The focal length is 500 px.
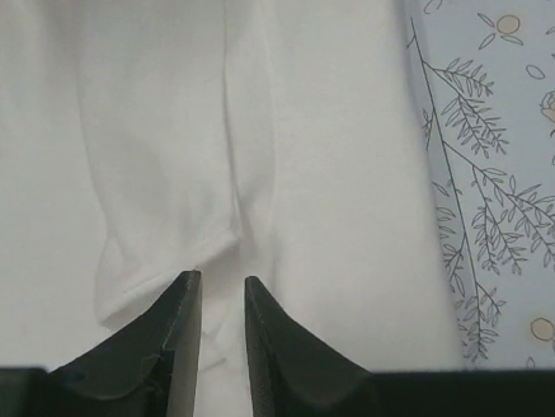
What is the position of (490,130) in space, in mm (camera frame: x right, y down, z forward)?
(90, -33, 223)

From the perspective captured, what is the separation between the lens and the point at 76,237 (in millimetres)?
248

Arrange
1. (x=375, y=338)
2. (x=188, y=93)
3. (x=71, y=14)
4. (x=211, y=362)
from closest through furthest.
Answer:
1. (x=375, y=338)
2. (x=211, y=362)
3. (x=188, y=93)
4. (x=71, y=14)

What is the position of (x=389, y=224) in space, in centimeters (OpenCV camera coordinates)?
(4.7, 0.7, 21.8)

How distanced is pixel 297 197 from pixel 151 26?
0.401ft

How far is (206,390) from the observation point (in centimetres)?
21.6

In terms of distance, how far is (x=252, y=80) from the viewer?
241mm

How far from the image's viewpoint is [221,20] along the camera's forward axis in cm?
25.2

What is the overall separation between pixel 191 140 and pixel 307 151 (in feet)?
0.184

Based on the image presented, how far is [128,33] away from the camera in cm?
26.3

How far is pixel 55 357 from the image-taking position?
0.767 ft

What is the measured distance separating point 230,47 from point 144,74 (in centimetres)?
4.7

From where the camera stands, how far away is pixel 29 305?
244 millimetres

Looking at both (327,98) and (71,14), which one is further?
(71,14)

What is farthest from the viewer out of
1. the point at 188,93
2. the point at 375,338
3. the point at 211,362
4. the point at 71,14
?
the point at 71,14

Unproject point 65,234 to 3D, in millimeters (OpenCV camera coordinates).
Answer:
(-111, 14, 250)

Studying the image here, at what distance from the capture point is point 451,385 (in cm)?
3.5

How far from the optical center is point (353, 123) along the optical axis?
0.229 meters

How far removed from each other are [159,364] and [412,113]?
182 mm

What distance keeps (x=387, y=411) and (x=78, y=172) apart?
10.01 inches

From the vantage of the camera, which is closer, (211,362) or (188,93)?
(211,362)

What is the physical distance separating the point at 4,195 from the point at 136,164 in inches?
3.45

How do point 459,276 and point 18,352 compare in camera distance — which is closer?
point 459,276
